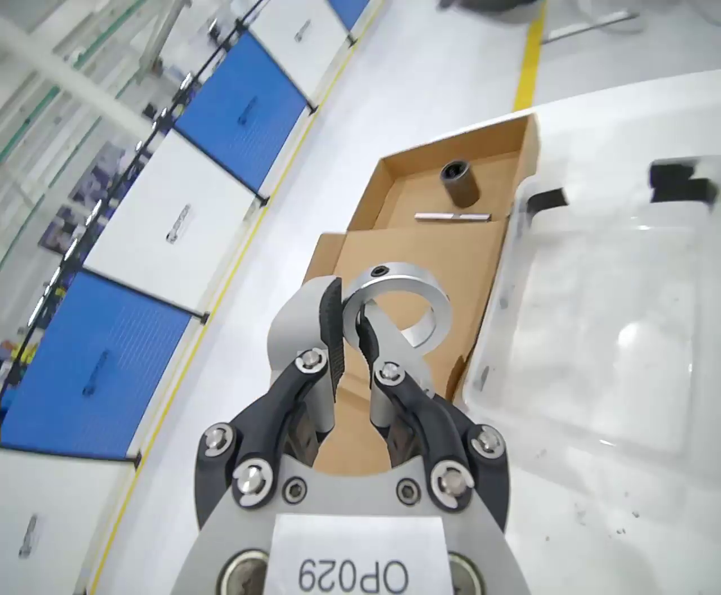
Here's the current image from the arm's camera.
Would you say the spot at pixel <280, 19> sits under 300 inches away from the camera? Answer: yes
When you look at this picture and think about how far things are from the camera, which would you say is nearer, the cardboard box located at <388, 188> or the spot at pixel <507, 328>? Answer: spot at pixel <507, 328>
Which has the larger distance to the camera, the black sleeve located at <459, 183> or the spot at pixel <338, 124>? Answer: spot at pixel <338, 124>
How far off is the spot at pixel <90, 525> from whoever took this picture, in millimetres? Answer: 2127
